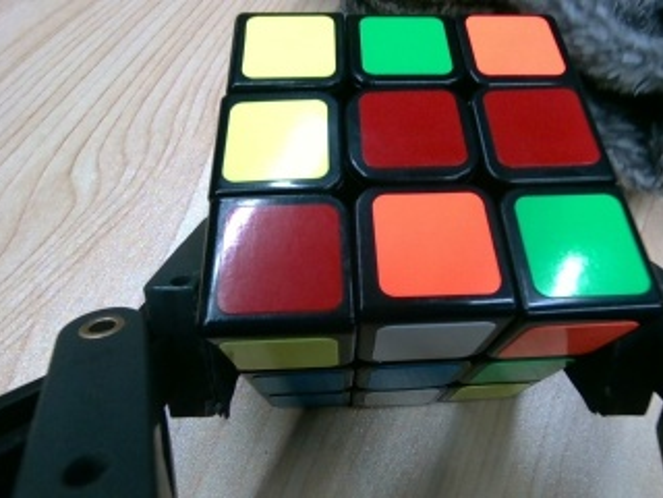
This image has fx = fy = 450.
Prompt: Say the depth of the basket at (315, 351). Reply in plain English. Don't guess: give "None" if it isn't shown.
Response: None

Prompt: I'd like the distance from the camera to point (322, 480). Reply in plain English.
Response: The camera is separated from point (322, 480) by 0.094 meters.

Prompt: Now determine: point (442, 355) or point (183, 131), which is farther from the camera? Reply in plain English.
Response: Between point (442, 355) and point (183, 131), the more distant from the lens is point (183, 131).

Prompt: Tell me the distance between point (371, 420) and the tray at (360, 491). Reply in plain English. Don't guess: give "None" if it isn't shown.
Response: None

Prompt: Find a puzzle cube. Give the pixel, then the depth in m. Don't guess: give "None" if it isn't shown.
Response: (419, 198), 0.061 meters

